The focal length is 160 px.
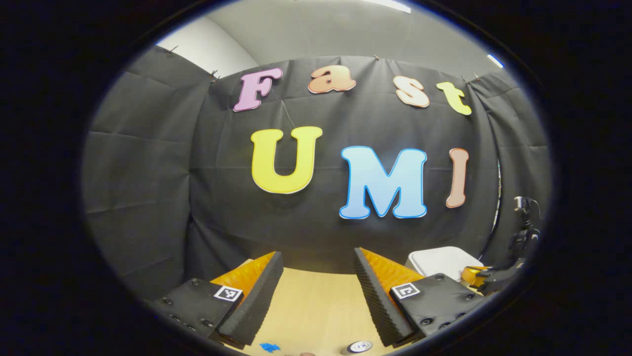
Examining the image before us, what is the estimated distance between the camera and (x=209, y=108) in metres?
0.77

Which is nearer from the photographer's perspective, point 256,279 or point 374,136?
point 256,279

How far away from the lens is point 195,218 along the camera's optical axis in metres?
0.77

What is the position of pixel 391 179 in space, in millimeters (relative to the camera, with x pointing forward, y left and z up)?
(529, -277, 8)

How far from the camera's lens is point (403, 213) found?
1.671 feet

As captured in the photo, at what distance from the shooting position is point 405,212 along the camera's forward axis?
0.51m

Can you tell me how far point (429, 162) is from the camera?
0.48m

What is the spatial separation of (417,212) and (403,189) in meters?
0.12

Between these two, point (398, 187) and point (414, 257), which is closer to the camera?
point (414, 257)

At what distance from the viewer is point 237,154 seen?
713mm

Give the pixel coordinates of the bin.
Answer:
[442, 260]

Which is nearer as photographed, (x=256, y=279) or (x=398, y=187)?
(x=256, y=279)

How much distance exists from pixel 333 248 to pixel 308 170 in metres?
0.38

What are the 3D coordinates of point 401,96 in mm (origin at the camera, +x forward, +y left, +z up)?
(544, -391, 435)

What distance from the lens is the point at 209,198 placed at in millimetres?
754

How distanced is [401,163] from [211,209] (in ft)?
3.20

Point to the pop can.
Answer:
(356,346)

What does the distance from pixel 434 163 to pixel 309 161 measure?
19.65 inches

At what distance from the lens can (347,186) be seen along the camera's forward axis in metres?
0.58
